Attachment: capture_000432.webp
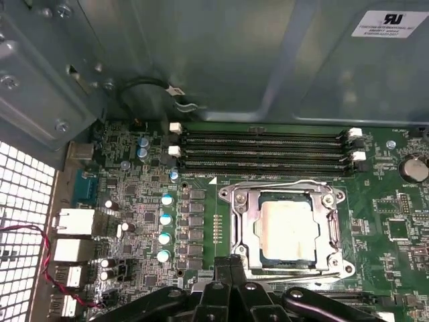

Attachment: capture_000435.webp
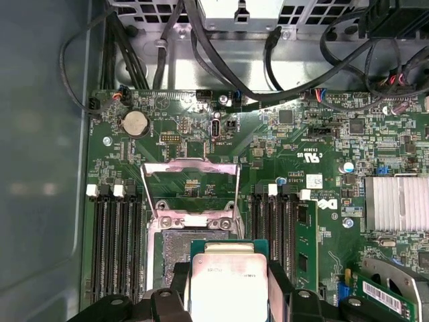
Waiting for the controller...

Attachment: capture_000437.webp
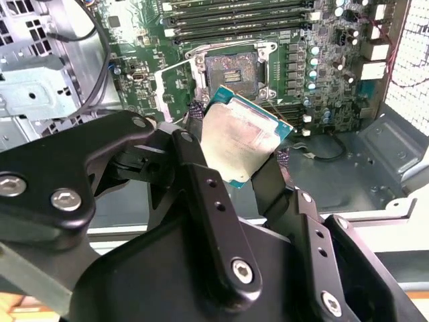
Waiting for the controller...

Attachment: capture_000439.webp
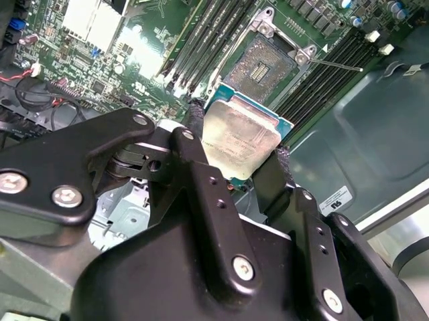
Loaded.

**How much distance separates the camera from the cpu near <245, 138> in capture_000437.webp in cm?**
Roughly 14.3 cm

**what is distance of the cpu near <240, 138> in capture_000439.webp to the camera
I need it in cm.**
Roughly 14.2 cm

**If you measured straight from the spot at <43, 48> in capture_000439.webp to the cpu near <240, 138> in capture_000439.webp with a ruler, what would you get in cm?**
Roughly 24.5 cm

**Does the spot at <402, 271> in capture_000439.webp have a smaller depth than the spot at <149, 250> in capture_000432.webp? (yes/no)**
No

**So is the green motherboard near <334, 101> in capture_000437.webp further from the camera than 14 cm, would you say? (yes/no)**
Yes

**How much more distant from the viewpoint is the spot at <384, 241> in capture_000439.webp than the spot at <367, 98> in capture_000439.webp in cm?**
Roughly 8.5 cm

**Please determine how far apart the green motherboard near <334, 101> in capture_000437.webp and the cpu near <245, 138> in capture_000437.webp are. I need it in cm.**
Roughly 23.5 cm

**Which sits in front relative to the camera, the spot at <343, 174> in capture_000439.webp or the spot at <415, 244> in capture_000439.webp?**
The spot at <343, 174> in capture_000439.webp

